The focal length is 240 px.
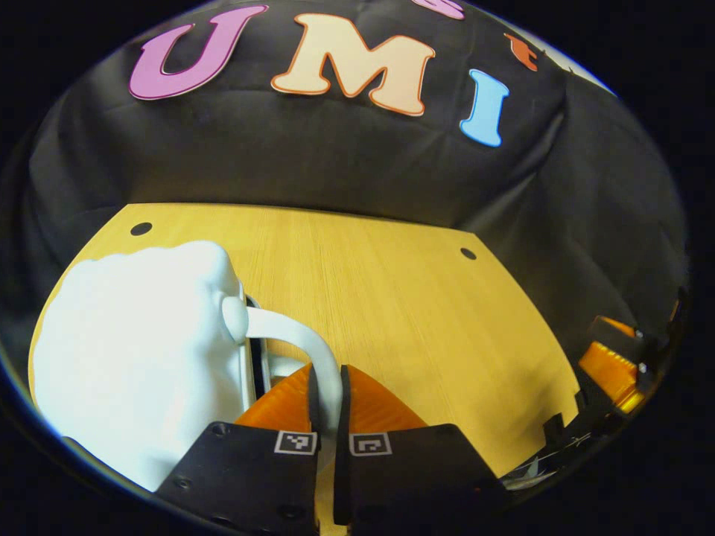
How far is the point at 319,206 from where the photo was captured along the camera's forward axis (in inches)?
22.75

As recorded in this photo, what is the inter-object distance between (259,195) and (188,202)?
196mm

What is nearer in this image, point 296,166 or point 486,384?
point 486,384

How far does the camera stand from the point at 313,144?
0.444m

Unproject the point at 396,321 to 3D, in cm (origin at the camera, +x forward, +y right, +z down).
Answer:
(37.4, 6.4, 9.7)

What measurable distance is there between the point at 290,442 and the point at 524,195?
0.974m

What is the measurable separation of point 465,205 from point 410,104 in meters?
0.387

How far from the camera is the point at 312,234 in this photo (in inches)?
19.69

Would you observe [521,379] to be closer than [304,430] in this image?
No

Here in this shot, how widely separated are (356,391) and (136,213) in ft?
2.173

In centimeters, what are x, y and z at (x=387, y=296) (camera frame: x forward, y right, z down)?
(41.3, 5.4, 5.7)

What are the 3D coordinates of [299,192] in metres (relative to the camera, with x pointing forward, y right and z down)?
(0.536, -0.136, -0.208)

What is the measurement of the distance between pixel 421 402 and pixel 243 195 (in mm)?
593

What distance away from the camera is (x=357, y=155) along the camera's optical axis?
1.601 ft

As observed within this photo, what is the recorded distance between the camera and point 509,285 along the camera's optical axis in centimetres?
58.2

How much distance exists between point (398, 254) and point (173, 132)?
60.6 centimetres

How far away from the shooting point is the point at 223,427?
0.058 metres

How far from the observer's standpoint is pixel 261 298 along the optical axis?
334 mm

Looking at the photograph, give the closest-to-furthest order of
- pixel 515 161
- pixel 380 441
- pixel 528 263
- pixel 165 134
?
1. pixel 380 441
2. pixel 165 134
3. pixel 515 161
4. pixel 528 263

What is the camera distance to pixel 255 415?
0.076 meters

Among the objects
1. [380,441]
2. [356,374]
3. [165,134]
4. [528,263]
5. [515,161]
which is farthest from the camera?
[528,263]

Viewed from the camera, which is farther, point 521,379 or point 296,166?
point 296,166

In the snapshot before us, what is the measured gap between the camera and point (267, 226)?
0.482 meters
